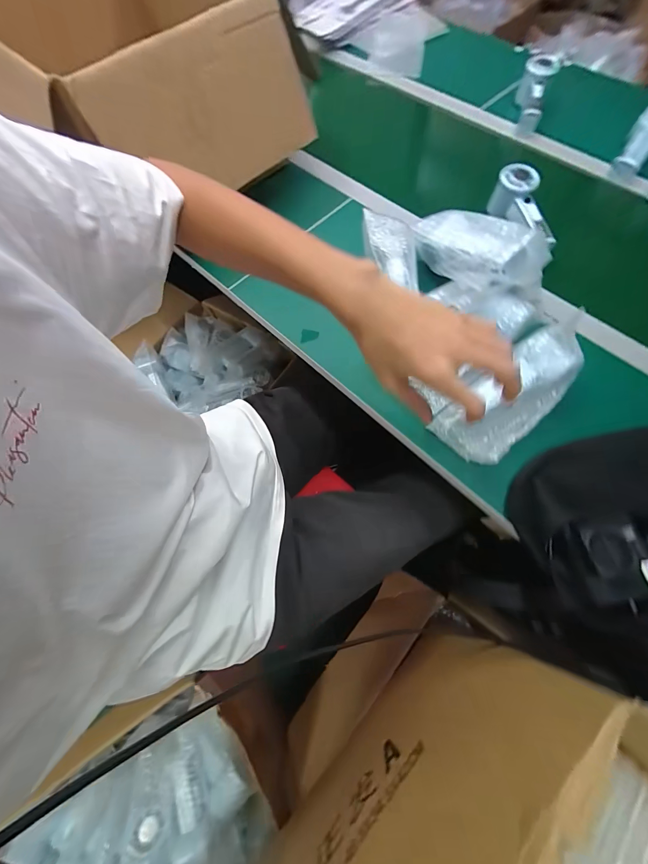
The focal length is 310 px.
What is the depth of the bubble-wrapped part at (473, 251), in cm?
42.4
